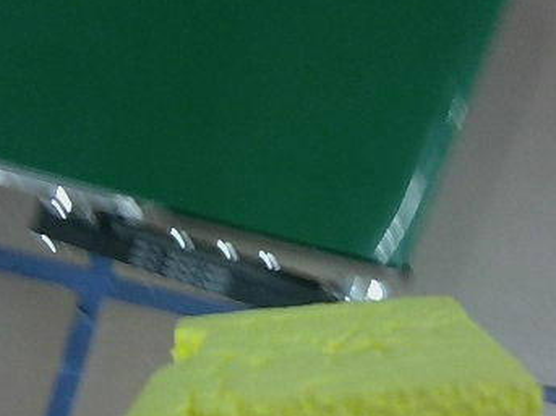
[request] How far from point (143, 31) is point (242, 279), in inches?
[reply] Approximately 4 inches
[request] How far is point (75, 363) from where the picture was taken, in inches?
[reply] Approximately 12 inches
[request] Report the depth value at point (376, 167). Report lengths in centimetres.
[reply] Approximately 22 centimetres
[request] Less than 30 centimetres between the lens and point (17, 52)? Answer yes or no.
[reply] Yes
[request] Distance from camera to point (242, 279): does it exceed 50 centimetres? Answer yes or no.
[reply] No
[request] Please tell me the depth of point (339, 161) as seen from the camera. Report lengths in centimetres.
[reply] Approximately 22 centimetres
